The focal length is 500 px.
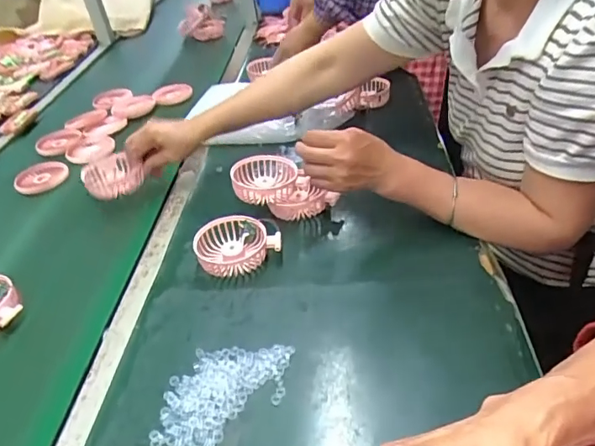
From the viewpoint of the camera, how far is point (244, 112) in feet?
2.588

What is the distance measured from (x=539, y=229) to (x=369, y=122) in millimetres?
453

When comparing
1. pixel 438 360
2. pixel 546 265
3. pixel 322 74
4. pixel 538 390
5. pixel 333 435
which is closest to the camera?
pixel 538 390

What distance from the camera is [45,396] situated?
556 mm

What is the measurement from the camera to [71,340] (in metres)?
0.607

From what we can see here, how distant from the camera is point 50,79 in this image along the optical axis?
1.299m

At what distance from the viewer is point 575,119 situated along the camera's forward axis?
19.25 inches

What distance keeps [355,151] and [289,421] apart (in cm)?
29.5

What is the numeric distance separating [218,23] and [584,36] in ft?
3.516

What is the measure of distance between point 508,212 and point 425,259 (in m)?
0.109

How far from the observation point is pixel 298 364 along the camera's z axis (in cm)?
48.9

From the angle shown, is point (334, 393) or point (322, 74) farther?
point (322, 74)

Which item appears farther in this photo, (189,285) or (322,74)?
(322,74)

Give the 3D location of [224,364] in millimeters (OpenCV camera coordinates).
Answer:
(-71, 140, 491)

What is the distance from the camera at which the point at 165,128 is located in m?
0.711

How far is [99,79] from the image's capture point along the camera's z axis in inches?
58.55

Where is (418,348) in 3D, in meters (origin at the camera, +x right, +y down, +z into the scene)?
(0.120, 0.125, 0.491)

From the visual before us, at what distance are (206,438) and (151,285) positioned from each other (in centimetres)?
23.6

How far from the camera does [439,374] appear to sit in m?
0.473

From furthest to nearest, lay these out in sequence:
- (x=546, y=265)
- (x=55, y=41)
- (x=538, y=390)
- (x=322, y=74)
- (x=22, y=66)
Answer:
(x=55, y=41)
(x=22, y=66)
(x=322, y=74)
(x=546, y=265)
(x=538, y=390)

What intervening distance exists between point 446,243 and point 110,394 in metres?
0.410

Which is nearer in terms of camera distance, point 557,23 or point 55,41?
point 557,23

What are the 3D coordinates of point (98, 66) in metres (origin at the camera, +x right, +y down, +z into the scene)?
(-0.573, -0.451, 1.458)
